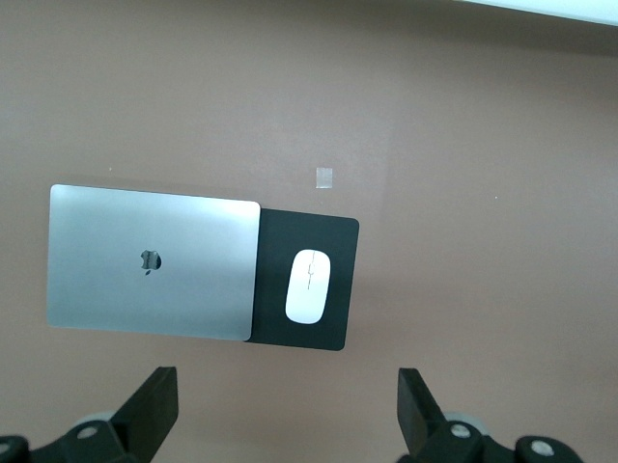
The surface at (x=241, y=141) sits 0.548 m from the camera.
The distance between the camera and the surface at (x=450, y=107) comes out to 0.554 m.
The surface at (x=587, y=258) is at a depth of 0.582 m.
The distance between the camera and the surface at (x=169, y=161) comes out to 0.547 m.
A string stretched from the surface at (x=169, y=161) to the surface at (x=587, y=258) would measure 0.658 m.
